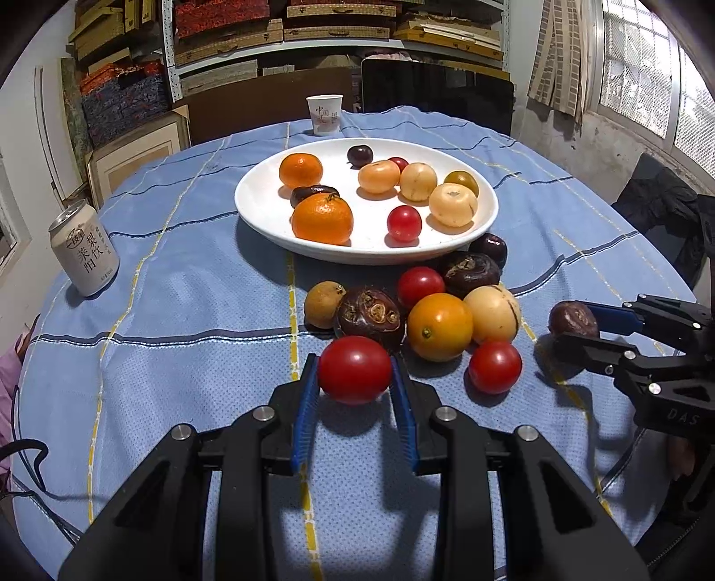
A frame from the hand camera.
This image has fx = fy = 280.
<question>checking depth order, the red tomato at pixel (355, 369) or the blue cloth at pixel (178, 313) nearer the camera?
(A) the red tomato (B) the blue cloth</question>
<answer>(A)</answer>
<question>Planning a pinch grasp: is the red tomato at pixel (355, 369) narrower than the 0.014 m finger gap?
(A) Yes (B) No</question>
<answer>(B)</answer>
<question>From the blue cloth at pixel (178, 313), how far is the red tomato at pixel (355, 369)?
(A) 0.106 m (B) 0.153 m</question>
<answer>(B)</answer>
